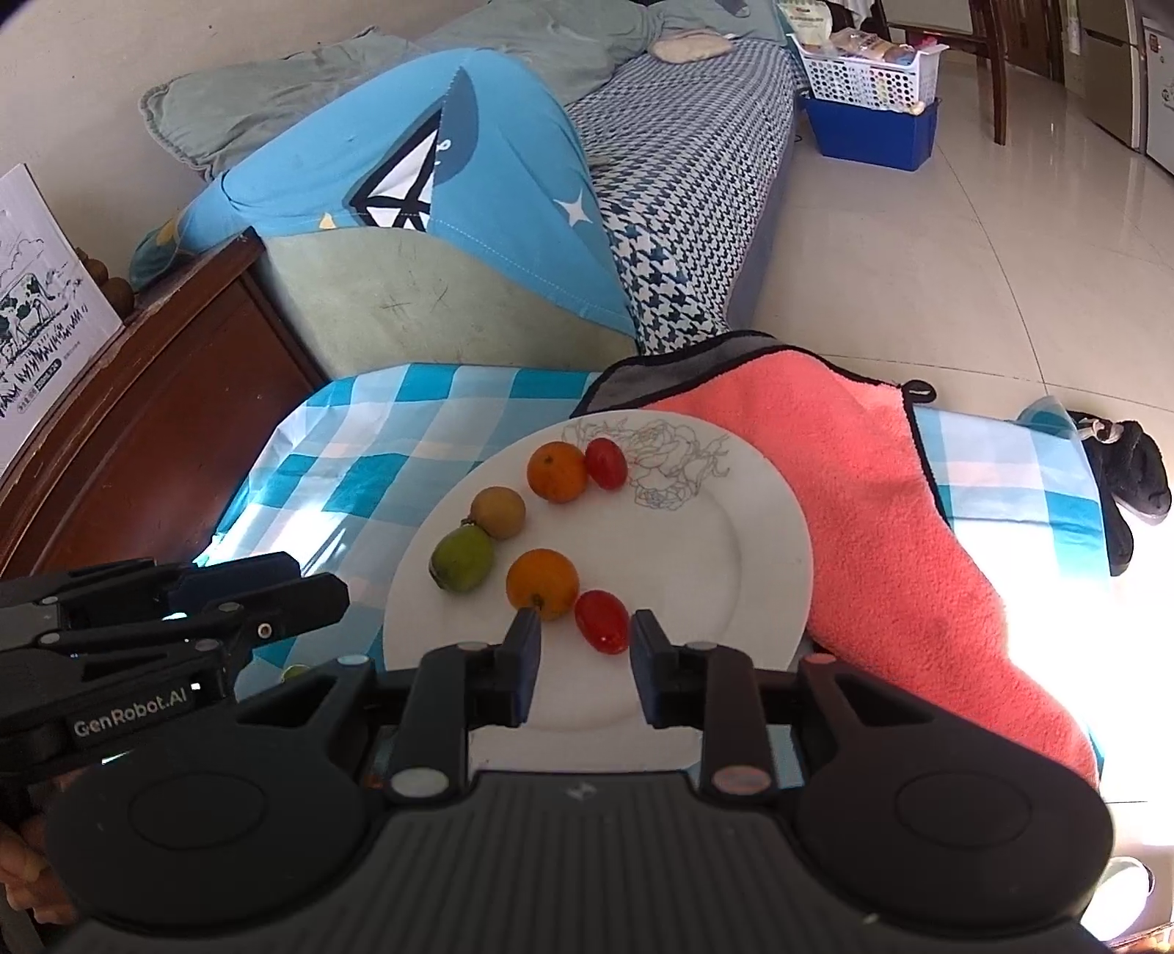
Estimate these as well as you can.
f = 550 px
Turned upside down by a half turn, would the image show the pink towel seen at <902, 604> in its left half?
yes
If the camera turned away from the pink towel seen at <902, 604> by mistake, from which edge of the view would the pink towel seen at <902, 604> leave, right or left?
right
